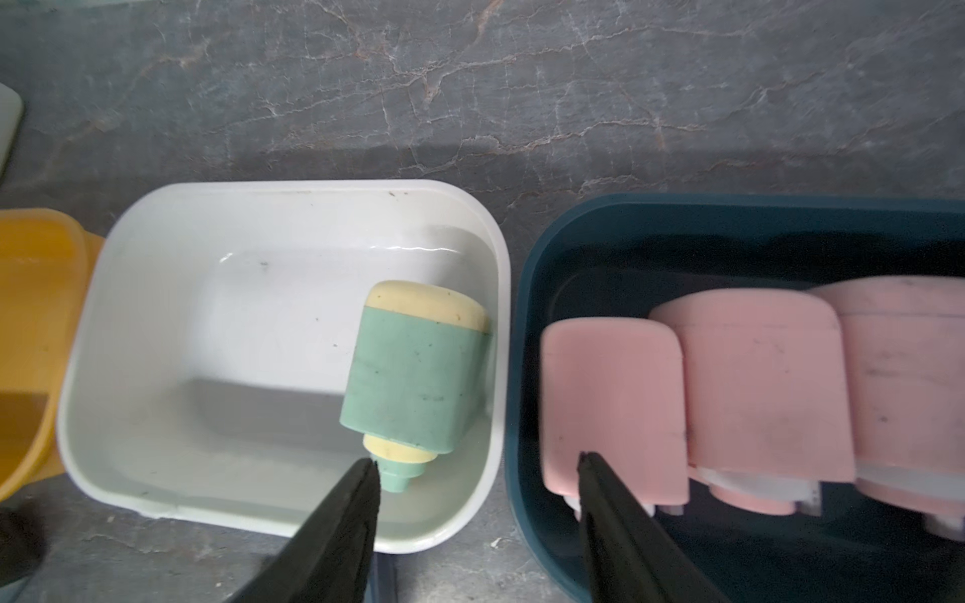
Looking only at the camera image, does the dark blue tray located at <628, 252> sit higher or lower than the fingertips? The dark blue tray located at <628, 252> is higher in the camera image.
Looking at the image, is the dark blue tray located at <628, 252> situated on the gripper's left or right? Should be right.
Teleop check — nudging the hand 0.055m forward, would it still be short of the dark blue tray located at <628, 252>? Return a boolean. True
